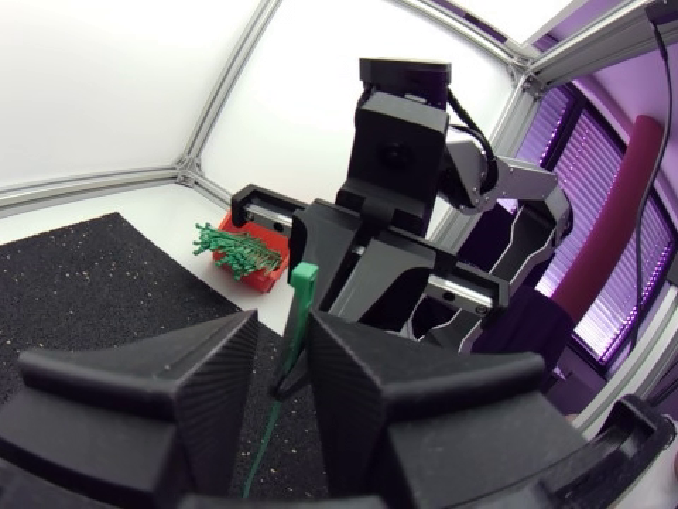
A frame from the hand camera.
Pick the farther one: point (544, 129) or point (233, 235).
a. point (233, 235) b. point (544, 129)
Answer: b.
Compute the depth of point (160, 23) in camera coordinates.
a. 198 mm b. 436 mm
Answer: b.
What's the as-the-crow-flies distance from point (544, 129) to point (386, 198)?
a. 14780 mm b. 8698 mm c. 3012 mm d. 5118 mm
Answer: c.
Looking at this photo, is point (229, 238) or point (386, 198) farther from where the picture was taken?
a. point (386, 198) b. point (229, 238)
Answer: b.
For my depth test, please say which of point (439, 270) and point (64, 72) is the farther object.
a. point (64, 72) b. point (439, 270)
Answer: a.
